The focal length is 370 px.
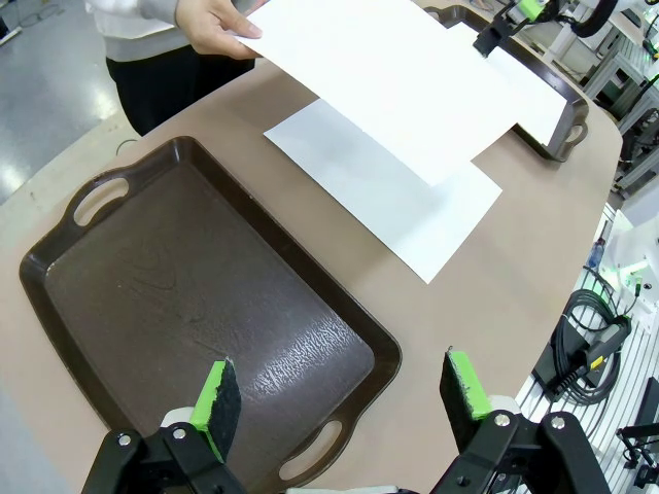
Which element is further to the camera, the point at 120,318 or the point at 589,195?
the point at 589,195

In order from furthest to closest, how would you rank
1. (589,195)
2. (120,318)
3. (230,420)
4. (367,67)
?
(589,195)
(120,318)
(367,67)
(230,420)

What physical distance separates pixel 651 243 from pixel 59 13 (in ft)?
10.775

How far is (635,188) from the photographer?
154.5cm

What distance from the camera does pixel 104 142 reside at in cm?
141.2

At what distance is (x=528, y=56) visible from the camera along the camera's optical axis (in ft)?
2.192

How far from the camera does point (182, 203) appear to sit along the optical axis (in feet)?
1.405

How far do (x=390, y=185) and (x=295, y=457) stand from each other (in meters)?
0.355

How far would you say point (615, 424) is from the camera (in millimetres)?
554

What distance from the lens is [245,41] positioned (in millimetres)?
320

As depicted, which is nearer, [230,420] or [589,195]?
[230,420]

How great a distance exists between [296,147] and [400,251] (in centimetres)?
19.6

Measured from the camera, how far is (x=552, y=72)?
2.141ft

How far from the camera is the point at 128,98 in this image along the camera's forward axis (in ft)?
2.059

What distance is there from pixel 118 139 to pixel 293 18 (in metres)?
1.439

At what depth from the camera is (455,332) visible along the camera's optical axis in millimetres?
429

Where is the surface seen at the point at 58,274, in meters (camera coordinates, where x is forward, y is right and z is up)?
(0.369, -0.329, -0.027)

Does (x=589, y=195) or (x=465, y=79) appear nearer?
(x=465, y=79)

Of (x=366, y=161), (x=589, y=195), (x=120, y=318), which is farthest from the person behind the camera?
(x=589, y=195)

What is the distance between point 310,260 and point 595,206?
54.0cm

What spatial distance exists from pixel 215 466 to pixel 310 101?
0.529 m

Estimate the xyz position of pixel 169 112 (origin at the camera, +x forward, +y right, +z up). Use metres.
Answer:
(0.683, -0.329, 0.287)

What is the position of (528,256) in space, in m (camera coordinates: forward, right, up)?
(0.489, 0.289, -0.007)
